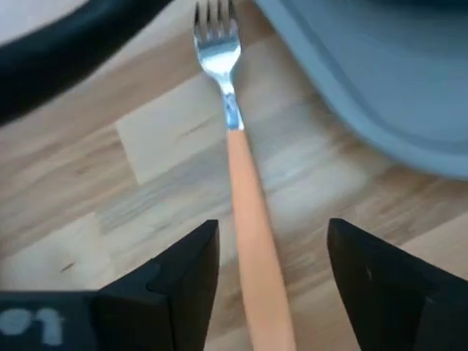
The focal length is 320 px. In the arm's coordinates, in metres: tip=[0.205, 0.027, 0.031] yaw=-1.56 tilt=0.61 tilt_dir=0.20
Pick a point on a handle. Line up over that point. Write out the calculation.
Handle: pixel (266, 303)
Going straight down, the gripper lands at: (281, 242)
Error right in the image ≈ -0.007 m
Error up in the image ≈ -0.027 m
Image right, in the arm's axes = (cos(yaw), sin(yaw)) = (cos(-1.56), sin(-1.56)) = (0.011, -1.000)
Image up, in the arm's axes = (-sin(yaw), cos(yaw)) = (1.000, 0.011)
Move = error right * image right + error up * image up = -0.007 * (0.011, -1.000) + (-0.027) * (1.000, 0.011) = (-0.027, 0.007) m
Goal = tip + move = (0.205, 0.027) + (-0.027, 0.007) = (0.178, 0.034) m
Length of the move = sqrt((-0.027)^2 + 0.007^2) = 0.028 m
Lined up already (within 0.02 m)? 0.028 >= 0.02, so no
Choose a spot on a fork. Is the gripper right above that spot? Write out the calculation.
Fork: pixel (216, 29)
Going straight down, the gripper lands at: (281, 242)
Error right in the image ≈ -0.035 m
Error up in the image ≈ 0.121 m
Image right, in the arm's axes = (cos(yaw), sin(yaw)) = (cos(-1.56), sin(-1.56)) = (0.011, -1.000)
Image up, in the arm's axes = (-sin(yaw), cos(yaw)) = (1.000, 0.011)
Move = error right * image right + error up * image up = -0.035 * (0.011, -1.000) + 0.121 * (1.000, 0.011) = (0.121, 0.036) m
Goal = tip + move = (0.205, 0.027) + (0.121, 0.036) = (0.326, 0.063) m
Length of the move = sqrt(0.121^2 + 0.036^2) = 0.126 m
Lined up (within 0.02 m)? 0.126 >= 0.02, so no
